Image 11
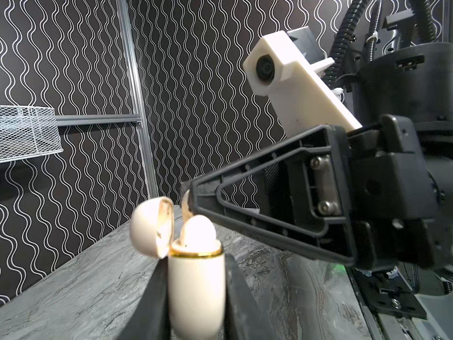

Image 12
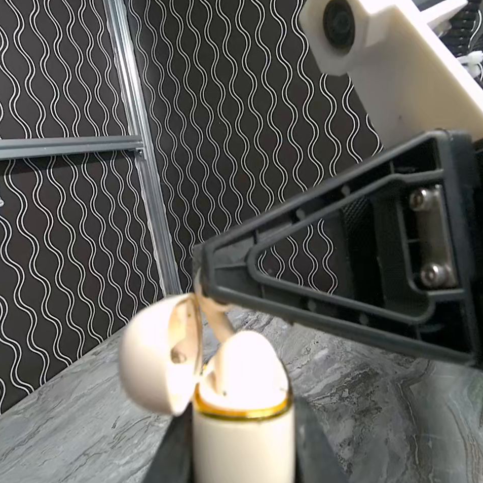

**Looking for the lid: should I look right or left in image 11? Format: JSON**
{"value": "left"}

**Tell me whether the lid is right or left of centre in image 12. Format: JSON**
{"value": "left"}

